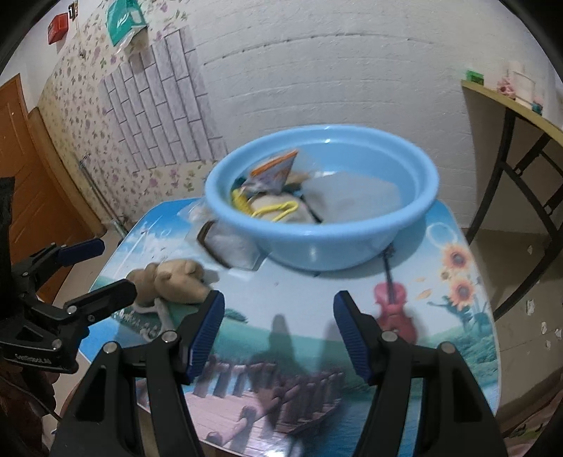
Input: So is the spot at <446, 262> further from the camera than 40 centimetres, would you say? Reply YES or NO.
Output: NO
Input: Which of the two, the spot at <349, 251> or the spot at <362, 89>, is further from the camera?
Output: spot at <362, 89>
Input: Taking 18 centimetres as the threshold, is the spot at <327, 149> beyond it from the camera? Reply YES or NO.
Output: YES
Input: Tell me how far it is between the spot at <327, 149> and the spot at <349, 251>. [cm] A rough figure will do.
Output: 20
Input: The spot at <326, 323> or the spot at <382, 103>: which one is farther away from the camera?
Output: spot at <382, 103>
